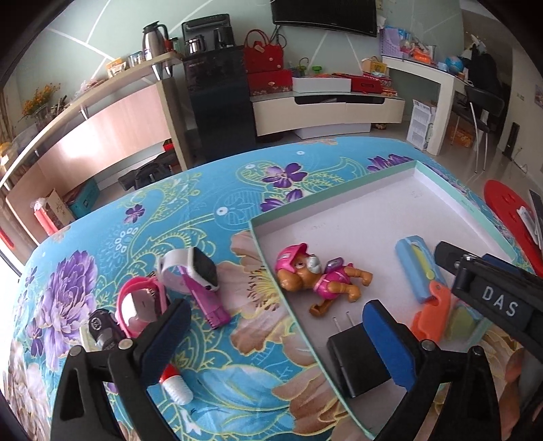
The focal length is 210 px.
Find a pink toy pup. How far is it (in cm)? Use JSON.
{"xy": [316, 277], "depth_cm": 16.7}
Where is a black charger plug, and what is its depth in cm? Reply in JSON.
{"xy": [352, 359], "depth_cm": 12.1}
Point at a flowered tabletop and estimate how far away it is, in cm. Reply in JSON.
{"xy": [135, 210], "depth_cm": 28.6}
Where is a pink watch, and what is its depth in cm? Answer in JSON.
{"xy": [139, 305], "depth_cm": 15.9}
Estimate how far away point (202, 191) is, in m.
0.296
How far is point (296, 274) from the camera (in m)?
0.166
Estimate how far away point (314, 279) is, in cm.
16.6
